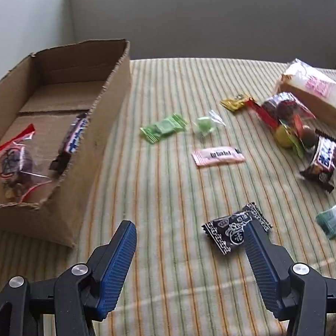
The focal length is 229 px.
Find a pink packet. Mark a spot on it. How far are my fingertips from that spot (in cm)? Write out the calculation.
Where the fingertips would meet: pixel (189, 224), depth ≈ 13.1 cm
Pink packet: pixel (217, 155), depth ≈ 21.5 cm
Ahead = object depth - fingertip depth = 21.5 - 13.1 = 8.4 cm
Right of the fingertips ≈ 2.6 cm
Down from the fingertips ≈ -4.4 cm
Total distance = √(ahead² + right² + down²) = √(8.4² + 2.6² + (-4.4)²) = 9.8 cm
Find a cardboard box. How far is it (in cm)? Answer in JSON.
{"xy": [106, 93], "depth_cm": 18.1}
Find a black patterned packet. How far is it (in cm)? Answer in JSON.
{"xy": [233, 228], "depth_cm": 15.8}
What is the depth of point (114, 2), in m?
0.556
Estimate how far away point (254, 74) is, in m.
0.345
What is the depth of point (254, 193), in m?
0.192
